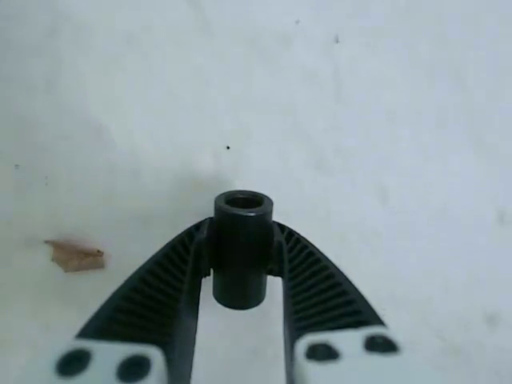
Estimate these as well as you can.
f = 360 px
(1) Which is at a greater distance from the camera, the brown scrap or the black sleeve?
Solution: the brown scrap
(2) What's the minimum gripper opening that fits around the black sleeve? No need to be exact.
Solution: 2 centimeters
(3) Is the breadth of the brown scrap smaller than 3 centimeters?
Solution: yes
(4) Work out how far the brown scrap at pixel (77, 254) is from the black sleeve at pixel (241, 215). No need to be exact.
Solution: 9 centimeters
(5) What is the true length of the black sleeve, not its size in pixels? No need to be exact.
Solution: 4 centimeters
